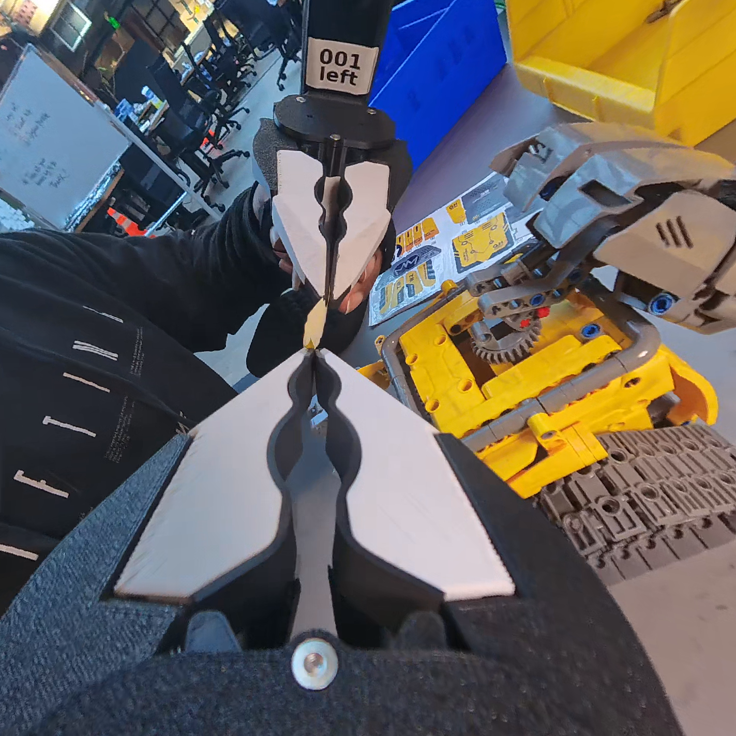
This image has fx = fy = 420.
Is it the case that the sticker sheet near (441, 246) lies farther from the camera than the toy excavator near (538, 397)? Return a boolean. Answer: true
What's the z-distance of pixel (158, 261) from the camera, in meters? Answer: 0.450 m
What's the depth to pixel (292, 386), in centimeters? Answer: 11.1 cm
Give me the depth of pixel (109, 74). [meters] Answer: 4.883 m
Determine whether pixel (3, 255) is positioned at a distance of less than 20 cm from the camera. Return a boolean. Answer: false
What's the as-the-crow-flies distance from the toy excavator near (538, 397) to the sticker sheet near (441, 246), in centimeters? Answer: 30.9 cm
